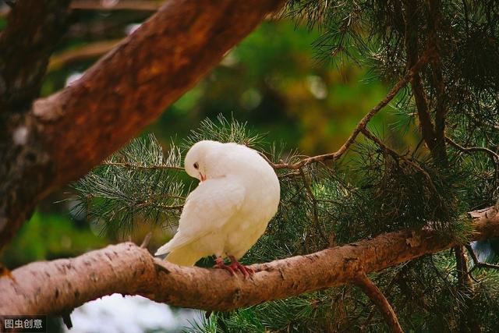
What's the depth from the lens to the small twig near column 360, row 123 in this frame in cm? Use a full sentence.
The small twig near column 360, row 123 has a depth from the camera of 166 centimeters.
